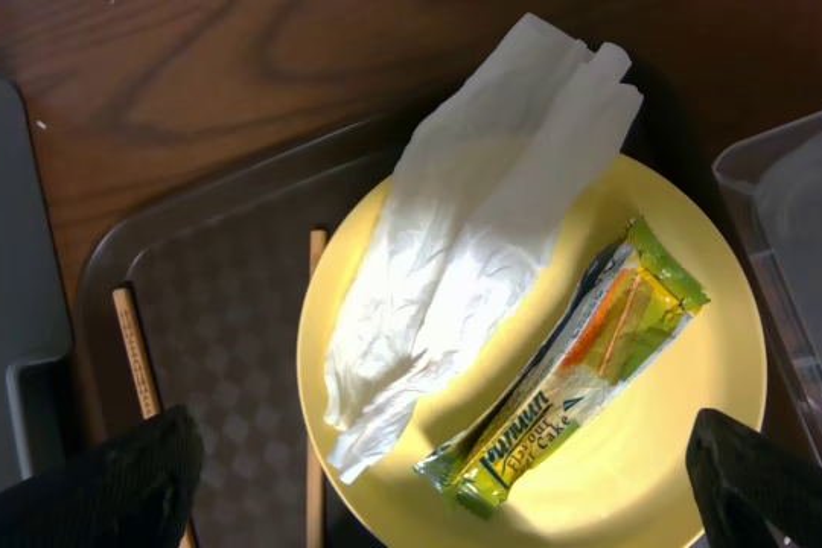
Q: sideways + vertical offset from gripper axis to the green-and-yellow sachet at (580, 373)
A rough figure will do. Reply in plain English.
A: To line the gripper up with the green-and-yellow sachet at (580, 373) in its own frame, it should move 6 cm right and 5 cm down.
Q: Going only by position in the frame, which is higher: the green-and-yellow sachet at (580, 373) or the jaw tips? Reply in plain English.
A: In the frame, the green-and-yellow sachet at (580, 373) appears higher than the jaw tips.
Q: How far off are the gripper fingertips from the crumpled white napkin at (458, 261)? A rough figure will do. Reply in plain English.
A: The distance from the fingertips to the crumpled white napkin at (458, 261) is 11 cm.
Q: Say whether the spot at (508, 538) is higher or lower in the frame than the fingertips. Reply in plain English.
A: The spot at (508, 538) is lower in the frame.
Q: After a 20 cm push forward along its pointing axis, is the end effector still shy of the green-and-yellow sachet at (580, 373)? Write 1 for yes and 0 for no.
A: 0
